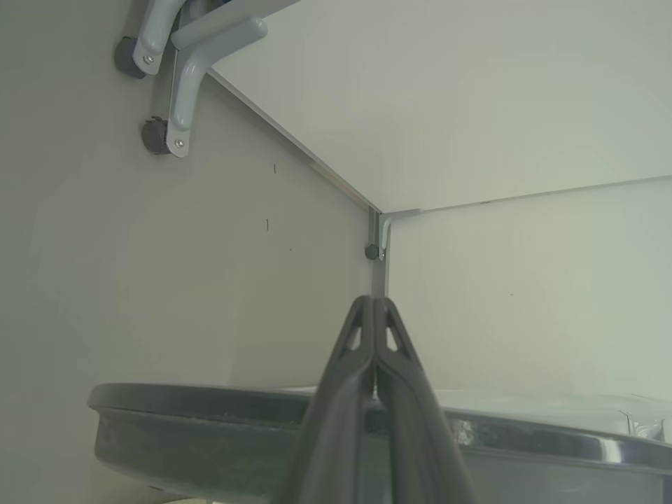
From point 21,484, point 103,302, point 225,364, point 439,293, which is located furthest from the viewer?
point 439,293

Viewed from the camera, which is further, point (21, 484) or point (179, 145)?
point (179, 145)

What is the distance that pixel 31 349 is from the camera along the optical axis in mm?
433

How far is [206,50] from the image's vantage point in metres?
0.594

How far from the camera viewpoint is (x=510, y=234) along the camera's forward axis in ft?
3.184

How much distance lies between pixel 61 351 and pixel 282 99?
0.563m

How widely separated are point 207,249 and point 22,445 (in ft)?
1.332

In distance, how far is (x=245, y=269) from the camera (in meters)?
0.803

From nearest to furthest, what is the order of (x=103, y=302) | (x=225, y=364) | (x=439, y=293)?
(x=103, y=302) < (x=225, y=364) < (x=439, y=293)

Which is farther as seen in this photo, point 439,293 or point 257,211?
point 439,293

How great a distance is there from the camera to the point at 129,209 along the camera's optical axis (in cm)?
58.8

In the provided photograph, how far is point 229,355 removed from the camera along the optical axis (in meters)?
0.701

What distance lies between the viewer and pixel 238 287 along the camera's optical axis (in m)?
0.771

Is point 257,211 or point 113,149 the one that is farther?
point 257,211

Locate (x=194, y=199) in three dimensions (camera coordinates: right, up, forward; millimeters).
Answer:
(-279, 104, 716)

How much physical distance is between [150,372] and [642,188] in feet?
3.925

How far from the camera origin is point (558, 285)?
0.874 m

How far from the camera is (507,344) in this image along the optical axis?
870 millimetres

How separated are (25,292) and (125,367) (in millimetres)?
165

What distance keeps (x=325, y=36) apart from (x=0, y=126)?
1.536 feet

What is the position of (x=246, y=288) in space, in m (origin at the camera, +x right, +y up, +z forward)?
(-0.199, -0.085, 0.794)

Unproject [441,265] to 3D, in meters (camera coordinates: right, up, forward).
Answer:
(0.333, -0.044, 1.049)

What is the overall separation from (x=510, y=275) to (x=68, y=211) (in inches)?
38.96
